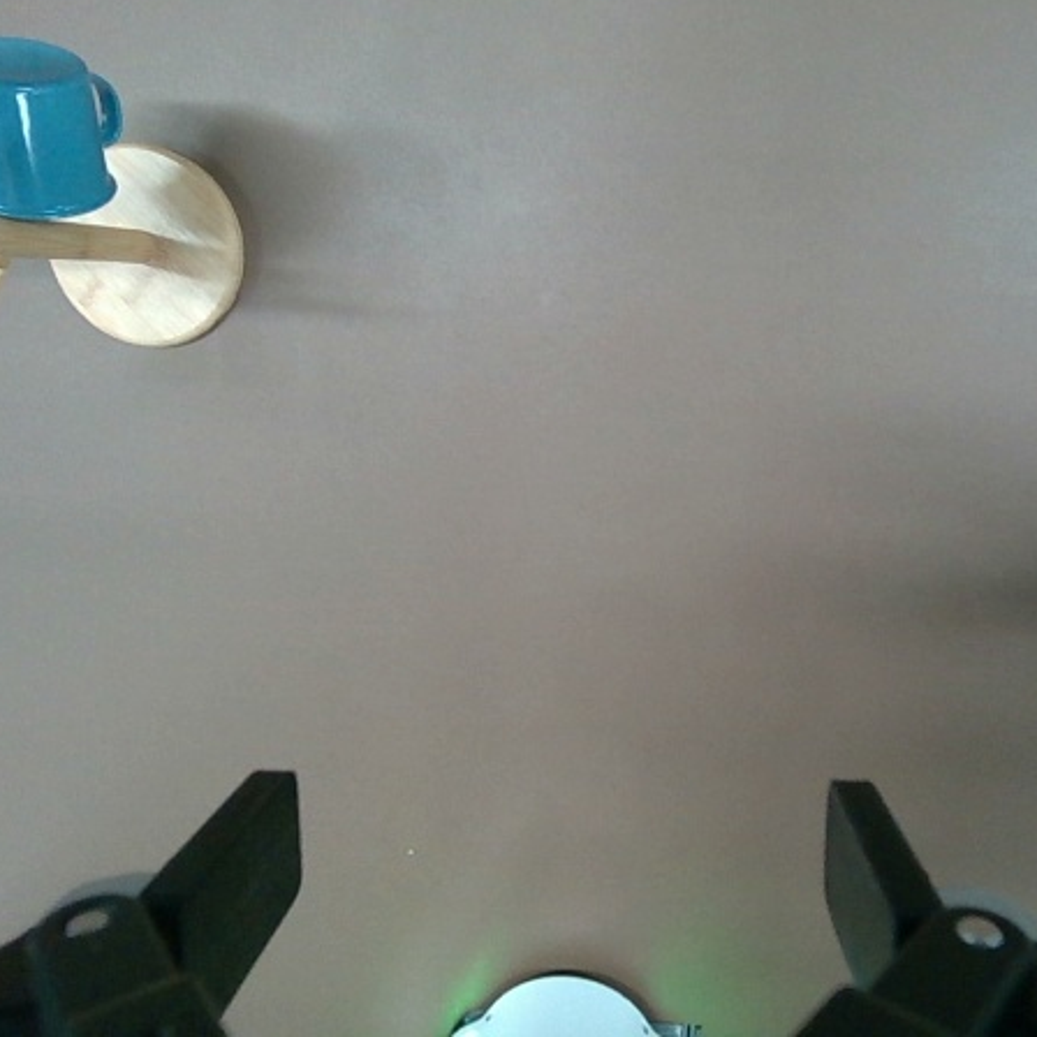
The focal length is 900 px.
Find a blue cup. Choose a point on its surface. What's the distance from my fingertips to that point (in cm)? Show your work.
Where the fingertips would meet: pixel (564, 830), depth ≈ 16.4 cm
Blue cup: pixel (35, 121), depth ≈ 44.2 cm
Ahead = object depth - fingertip depth = 44.2 - 16.4 = 27.8 cm
Right of the fingertips ≈ -28.1 cm
Down from the fingertips ≈ -24.6 cm
Straight-line distance = √(ahead² + right² + down²) = √(27.8² + (-28.1)² + (-24.6)²) = 46.6 cm
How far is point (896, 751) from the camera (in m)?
0.66
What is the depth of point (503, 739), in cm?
67.3
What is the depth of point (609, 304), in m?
0.60
